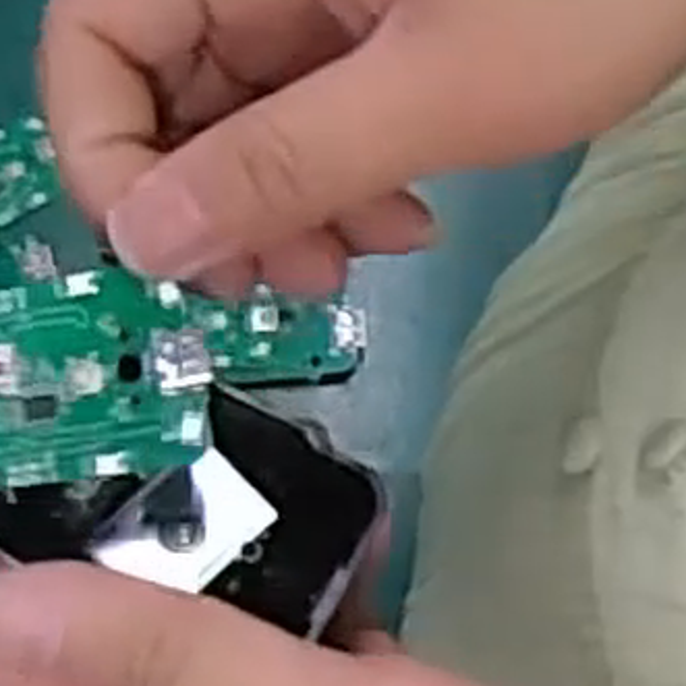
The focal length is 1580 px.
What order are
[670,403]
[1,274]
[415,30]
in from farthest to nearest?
1. [1,274]
2. [670,403]
3. [415,30]

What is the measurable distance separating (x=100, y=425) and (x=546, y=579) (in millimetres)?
105

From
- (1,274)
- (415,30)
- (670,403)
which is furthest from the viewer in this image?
(1,274)

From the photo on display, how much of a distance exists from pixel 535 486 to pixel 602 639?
4.1cm

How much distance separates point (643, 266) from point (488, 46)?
0.099 metres

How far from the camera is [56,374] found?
0.242 meters

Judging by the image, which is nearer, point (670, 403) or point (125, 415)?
point (125, 415)

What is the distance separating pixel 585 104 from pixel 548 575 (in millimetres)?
109

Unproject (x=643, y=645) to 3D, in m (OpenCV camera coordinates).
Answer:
(0.052, 0.052, 0.274)

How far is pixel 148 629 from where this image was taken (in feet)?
0.702

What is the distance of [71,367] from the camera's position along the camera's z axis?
24.2 centimetres

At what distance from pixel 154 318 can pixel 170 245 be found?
0.013 metres

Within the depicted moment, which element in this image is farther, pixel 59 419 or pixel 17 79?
pixel 17 79

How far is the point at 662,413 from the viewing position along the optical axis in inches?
11.31

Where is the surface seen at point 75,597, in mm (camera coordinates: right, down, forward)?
(-37, 35, 217)

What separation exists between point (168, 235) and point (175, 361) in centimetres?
1.9

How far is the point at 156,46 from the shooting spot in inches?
9.41

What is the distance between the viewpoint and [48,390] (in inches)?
9.52

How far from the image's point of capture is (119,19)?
235mm

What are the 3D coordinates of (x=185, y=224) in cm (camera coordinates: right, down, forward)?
(-2.3, -1.8, 23.4)

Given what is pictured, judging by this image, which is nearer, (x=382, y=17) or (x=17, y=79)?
(x=382, y=17)

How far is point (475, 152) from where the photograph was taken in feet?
0.753

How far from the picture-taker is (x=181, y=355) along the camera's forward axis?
23.8 cm
